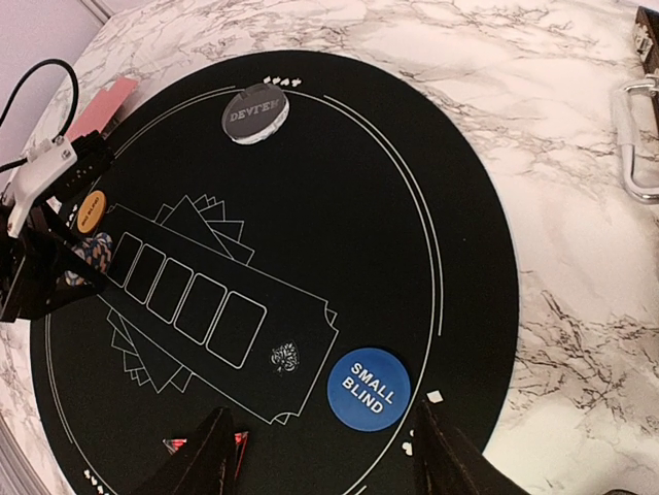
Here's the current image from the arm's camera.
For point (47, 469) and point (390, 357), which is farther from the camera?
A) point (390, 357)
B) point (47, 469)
B
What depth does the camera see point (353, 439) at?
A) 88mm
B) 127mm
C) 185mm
C
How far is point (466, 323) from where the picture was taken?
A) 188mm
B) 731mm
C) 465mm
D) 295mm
A
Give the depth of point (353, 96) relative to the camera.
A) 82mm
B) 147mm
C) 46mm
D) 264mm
D
